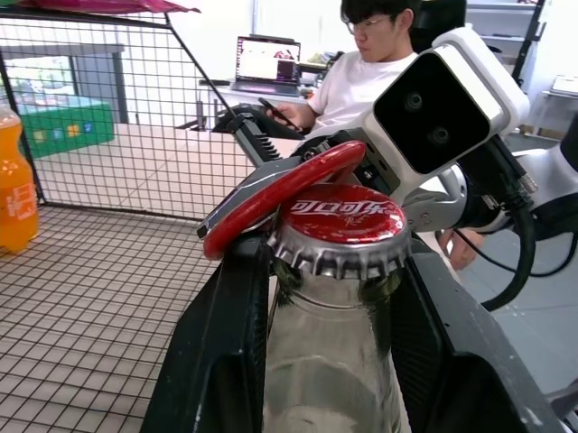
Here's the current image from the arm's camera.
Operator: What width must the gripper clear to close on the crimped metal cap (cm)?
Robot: Looks like 2.7 cm.
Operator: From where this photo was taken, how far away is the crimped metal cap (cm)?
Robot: It's about 6.7 cm away.
